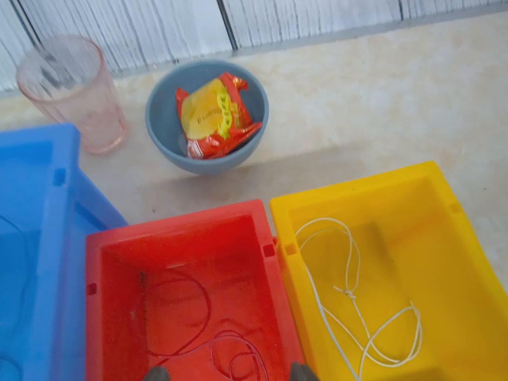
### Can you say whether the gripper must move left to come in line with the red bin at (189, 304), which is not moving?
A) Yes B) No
A

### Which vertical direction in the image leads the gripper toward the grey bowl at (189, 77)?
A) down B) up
B

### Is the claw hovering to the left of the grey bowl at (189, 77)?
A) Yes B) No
B

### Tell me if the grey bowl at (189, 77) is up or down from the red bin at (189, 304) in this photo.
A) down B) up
B

